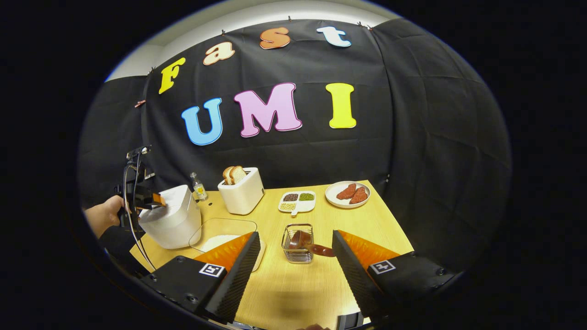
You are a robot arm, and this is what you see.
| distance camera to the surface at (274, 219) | 531 millimetres |
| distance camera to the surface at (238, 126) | 771 millimetres |
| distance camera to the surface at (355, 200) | 530 millimetres |
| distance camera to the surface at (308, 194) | 661 millimetres |
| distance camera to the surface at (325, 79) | 675 millimetres |
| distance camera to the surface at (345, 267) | 88 millimetres |
